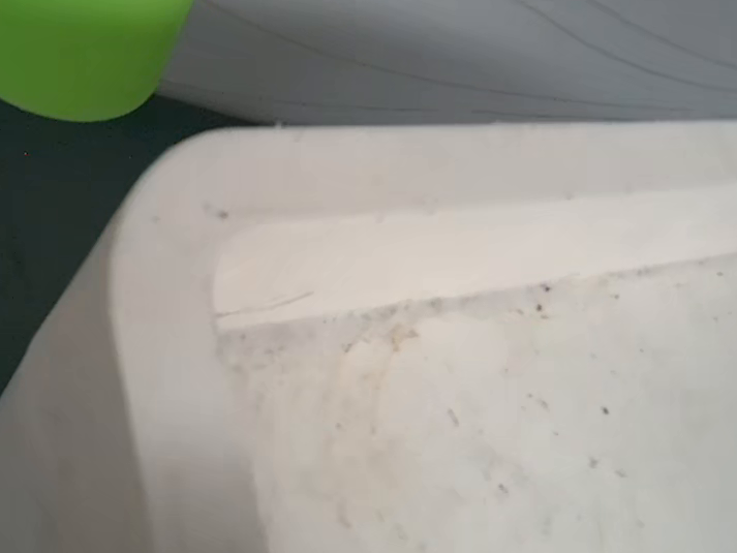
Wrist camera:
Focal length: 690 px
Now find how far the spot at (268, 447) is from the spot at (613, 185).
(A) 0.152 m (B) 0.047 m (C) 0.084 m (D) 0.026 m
(C) 0.084 m

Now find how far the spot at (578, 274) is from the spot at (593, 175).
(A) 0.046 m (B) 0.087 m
(A) 0.046 m

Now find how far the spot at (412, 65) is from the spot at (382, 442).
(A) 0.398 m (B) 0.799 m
(A) 0.398 m

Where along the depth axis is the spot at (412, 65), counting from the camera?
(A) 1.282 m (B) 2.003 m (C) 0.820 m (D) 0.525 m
(D) 0.525 m

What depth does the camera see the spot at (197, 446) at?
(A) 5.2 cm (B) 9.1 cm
(B) 9.1 cm

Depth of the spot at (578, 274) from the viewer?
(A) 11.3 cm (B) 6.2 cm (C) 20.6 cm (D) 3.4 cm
(C) 20.6 cm

